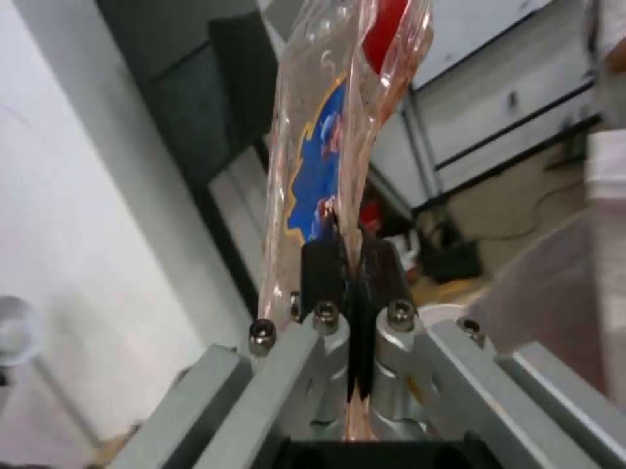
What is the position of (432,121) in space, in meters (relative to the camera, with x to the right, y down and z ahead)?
(1.022, -0.727, 2.694)

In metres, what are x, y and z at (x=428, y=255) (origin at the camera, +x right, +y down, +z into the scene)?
(0.791, 0.104, 2.148)

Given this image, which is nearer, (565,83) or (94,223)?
(94,223)

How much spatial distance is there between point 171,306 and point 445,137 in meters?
2.556

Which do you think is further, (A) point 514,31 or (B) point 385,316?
(A) point 514,31

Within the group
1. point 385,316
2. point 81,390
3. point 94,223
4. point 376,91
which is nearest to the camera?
point 385,316

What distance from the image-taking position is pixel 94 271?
0.821 m

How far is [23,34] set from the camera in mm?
642

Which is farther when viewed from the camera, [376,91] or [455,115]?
[455,115]

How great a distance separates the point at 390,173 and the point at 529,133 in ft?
3.756

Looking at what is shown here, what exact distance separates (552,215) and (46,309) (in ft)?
8.586

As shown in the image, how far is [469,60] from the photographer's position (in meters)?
2.486

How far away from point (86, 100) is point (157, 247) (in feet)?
0.948

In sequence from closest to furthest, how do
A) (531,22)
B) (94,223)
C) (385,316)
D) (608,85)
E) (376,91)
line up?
(385,316)
(376,91)
(94,223)
(608,85)
(531,22)

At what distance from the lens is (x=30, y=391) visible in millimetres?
949

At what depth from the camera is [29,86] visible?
0.679 meters

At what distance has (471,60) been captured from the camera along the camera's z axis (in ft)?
8.177

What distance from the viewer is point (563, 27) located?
2337 millimetres

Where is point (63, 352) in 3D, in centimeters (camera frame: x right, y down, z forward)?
(-73.5, 26.0, 94.1)

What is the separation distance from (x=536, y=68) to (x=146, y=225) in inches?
114.07

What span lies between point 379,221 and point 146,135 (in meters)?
2.203

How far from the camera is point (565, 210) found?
2.049m

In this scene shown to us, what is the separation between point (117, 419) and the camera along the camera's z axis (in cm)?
100.4
